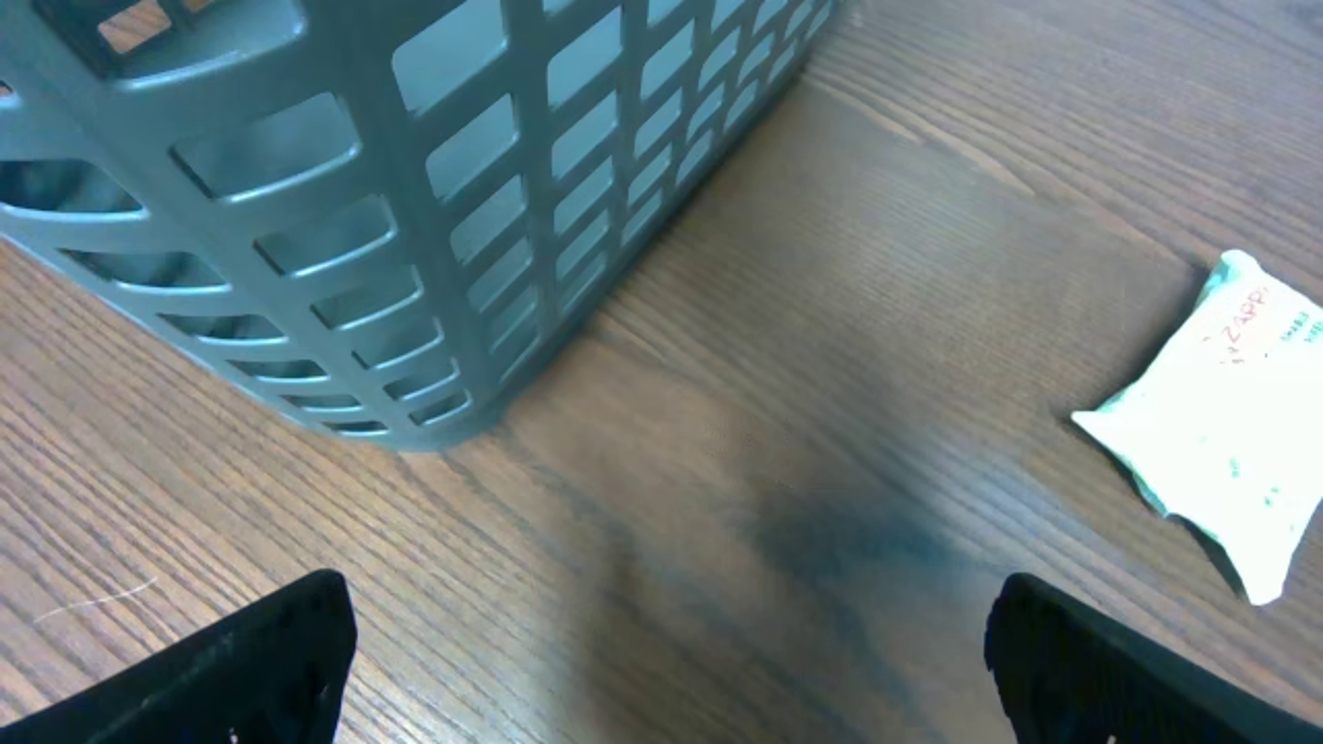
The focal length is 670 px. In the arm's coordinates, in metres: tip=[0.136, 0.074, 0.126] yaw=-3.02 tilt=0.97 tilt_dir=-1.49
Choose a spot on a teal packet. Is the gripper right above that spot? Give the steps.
Teal packet: at (1220, 414)
Going straight down, the gripper lands at: (640, 688)
Error right in the image ≈ 0.216 m
Error up in the image ≈ 0.093 m
Image right, in the arm's axes = (cos(yaw), sin(yaw)) = (cos(-3.02), sin(-3.02)) = (-0.993, -0.121)
Image up, in the arm's axes = (-sin(yaw), cos(yaw)) = (0.121, -0.993)
Move = error right × image right + error up × image up = 0.216 × (-0.993, -0.121) + 0.093 × (0.121, -0.993) = (-0.203, -0.118) m
Target = tip + move = (0.136, 0.074) + (-0.203, -0.118) = (-0.067, -0.044) m
Length of the move = √((-0.203)² + (-0.118)²) = 0.235 m
Lined up (within 0.02 m)? 0.235 ≥ 0.02, so no
